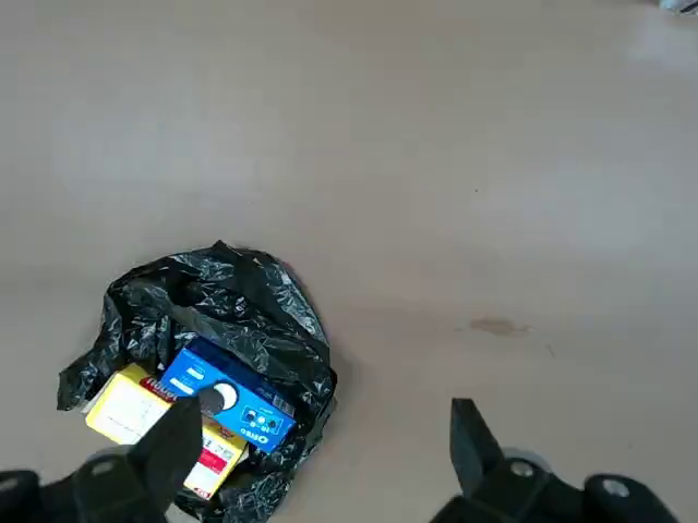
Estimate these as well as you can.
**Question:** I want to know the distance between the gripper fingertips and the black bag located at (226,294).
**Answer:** 0.37 metres

